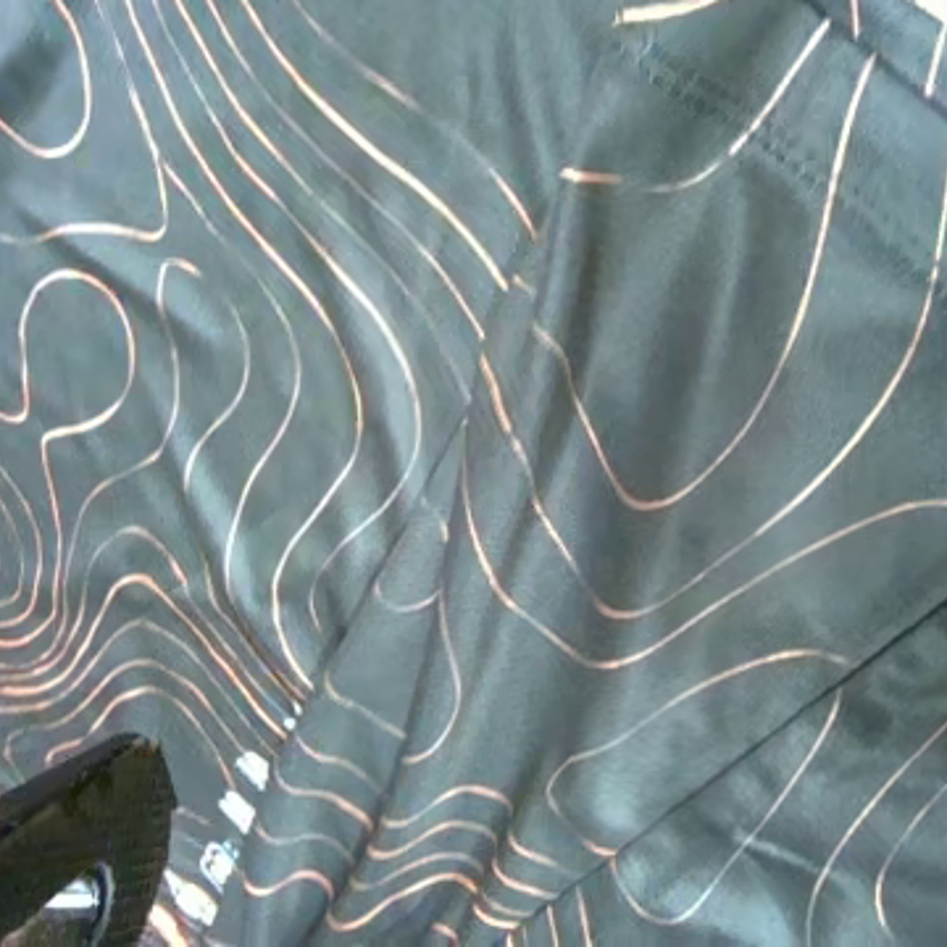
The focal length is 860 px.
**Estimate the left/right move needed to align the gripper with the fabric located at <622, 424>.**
10 millimeters to the right

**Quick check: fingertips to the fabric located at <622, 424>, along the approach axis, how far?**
81 millimeters

